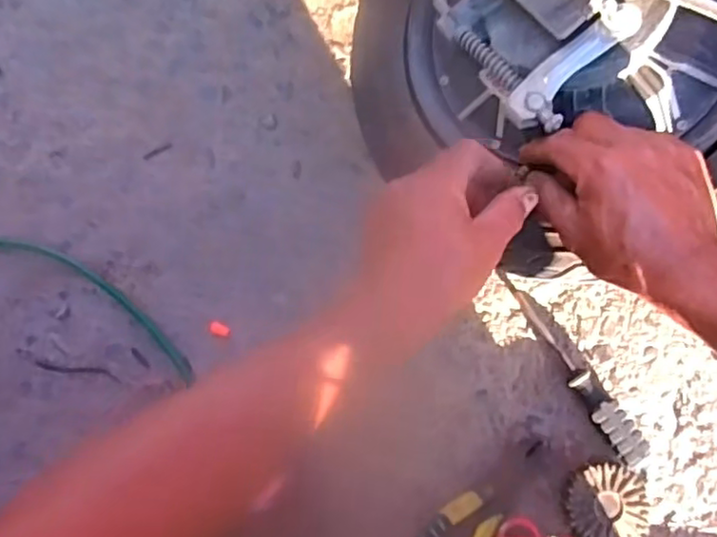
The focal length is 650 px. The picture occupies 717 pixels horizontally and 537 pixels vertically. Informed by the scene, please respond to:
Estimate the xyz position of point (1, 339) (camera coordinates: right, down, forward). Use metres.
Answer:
(-0.350, 0.070, 0.674)

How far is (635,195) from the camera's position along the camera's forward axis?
14.53 inches

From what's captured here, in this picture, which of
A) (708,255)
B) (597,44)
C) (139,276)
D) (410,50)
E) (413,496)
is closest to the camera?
(708,255)

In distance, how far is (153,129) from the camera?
0.71m

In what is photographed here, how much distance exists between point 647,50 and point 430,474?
398mm

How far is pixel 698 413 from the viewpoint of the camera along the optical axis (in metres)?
0.57

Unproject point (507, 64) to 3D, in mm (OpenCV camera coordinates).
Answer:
(101, -138, 431)

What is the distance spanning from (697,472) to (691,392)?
7.1 cm

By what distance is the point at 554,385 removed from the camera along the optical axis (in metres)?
0.59

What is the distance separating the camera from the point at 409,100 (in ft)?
1.65

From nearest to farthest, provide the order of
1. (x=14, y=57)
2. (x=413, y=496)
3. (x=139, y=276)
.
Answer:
1. (x=413, y=496)
2. (x=139, y=276)
3. (x=14, y=57)

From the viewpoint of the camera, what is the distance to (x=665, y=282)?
0.36 metres

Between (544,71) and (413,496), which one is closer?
(544,71)

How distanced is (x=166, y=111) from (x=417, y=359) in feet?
1.24

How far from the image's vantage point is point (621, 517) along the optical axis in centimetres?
53.6

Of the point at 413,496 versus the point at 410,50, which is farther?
the point at 413,496

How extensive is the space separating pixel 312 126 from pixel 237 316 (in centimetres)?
21.2

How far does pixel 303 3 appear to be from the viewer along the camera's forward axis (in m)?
0.72

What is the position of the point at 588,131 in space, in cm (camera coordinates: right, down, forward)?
(14.7, -8.8, 40.4)

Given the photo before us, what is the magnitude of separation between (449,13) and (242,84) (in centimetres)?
32.4

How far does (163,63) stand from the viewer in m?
0.72

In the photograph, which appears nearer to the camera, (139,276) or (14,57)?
(139,276)

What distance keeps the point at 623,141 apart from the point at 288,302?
36.7 centimetres
